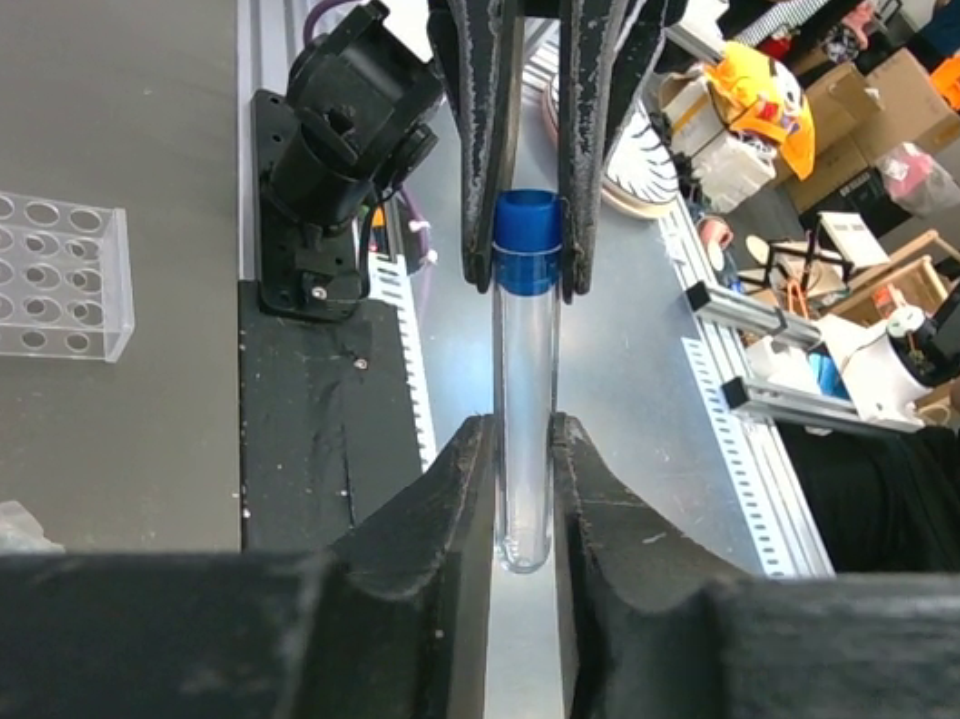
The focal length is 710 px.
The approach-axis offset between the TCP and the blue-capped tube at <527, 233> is 1 centimetre.
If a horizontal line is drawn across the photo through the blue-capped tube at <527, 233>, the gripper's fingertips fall below it.
